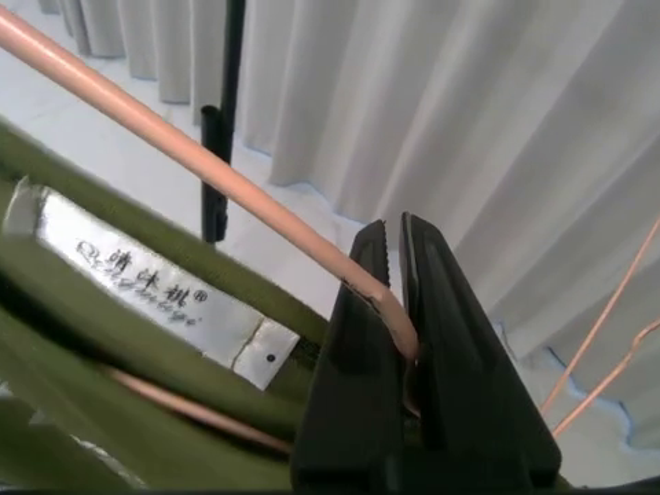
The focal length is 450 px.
Need to know if point 513,253 is further from the camera than point 509,143. True or false?
Answer:
true
distance from point 468,216 to point 146,22? Report lengths in mm.
Answer:
1211
Along the viewing direction, how far away is point 146,22? Report lengths in mm.
Answer:
1495
What depth does the camera see point 197,205 at? Report lengths in mm.
Answer:
1409
depth of point 512,234
Report lengths in mm.
Answer:
1132
distance camera point 468,216
Report lengths in mm.
Answer:
1175
What's the distance to point 377,209 from the camera position? Report lengths in mm.
Answer:
1413
